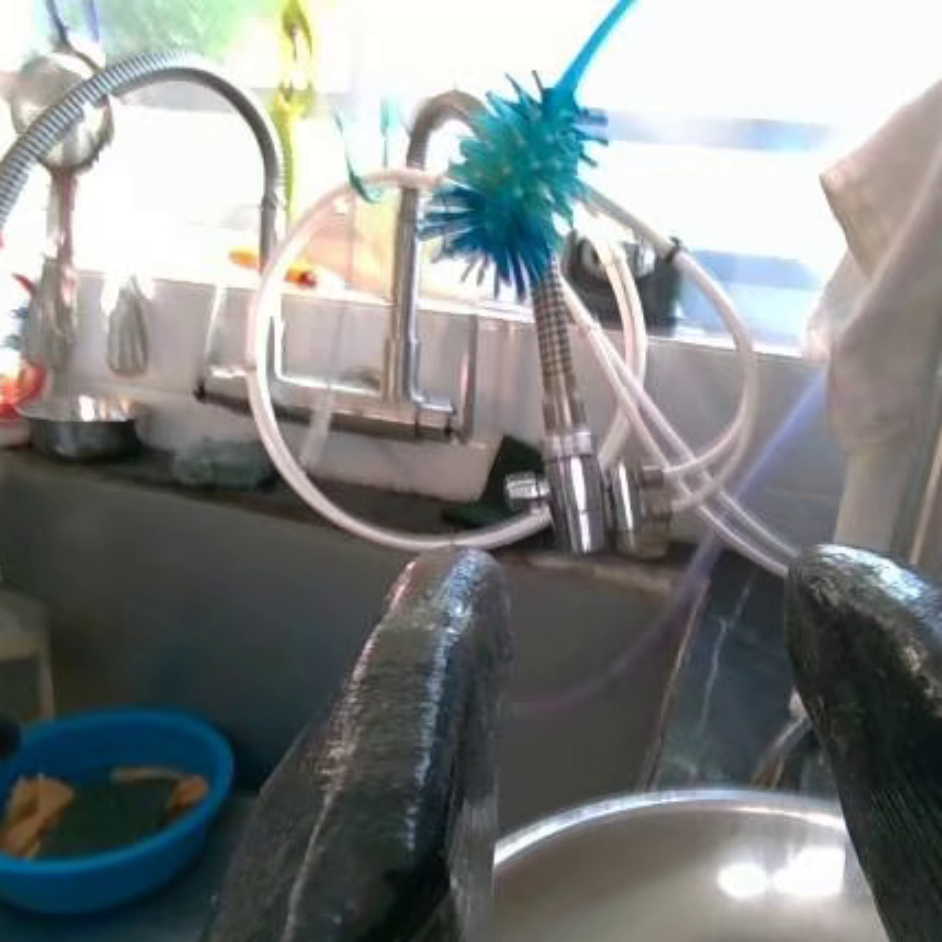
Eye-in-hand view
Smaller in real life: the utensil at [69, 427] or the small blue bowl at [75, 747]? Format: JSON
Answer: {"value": "utensil"}
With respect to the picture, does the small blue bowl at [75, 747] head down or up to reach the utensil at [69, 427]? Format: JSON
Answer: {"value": "up"}
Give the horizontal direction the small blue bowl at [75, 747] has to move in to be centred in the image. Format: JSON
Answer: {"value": "right"}
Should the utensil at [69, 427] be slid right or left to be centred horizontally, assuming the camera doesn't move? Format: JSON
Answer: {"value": "right"}
